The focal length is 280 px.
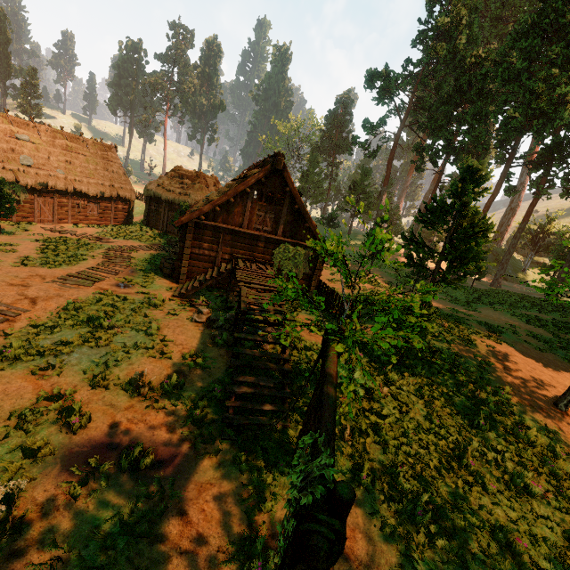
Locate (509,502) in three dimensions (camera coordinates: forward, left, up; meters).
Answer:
(6.74, -5.32, -5.15)

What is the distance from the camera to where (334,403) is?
3.43 m

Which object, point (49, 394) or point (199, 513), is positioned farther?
point (49, 394)

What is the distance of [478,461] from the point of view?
25.9ft

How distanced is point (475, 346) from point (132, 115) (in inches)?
3346

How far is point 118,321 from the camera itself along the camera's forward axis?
10.3 m

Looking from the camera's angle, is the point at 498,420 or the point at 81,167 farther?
the point at 81,167

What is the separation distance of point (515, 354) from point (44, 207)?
116 ft

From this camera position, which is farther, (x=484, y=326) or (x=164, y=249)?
(x=164, y=249)

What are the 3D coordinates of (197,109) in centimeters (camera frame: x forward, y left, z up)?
(7206, 2218, 4448)

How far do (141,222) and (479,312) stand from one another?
34.7 m

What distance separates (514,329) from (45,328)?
2524 cm

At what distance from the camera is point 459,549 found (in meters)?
5.46

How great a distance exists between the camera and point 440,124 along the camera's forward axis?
32781 millimetres

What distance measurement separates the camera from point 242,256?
1548 cm

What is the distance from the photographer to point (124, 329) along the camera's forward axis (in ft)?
33.0

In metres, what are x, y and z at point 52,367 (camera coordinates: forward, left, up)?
(7.56, 6.18, -2.18)

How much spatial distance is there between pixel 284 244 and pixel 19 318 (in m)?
11.9

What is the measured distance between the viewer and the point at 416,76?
39.1 m

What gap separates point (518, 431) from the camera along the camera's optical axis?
359 inches

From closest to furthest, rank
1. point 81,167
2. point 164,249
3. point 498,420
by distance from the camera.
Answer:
1. point 498,420
2. point 164,249
3. point 81,167

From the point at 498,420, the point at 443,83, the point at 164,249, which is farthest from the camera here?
the point at 443,83

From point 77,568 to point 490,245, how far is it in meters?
51.7
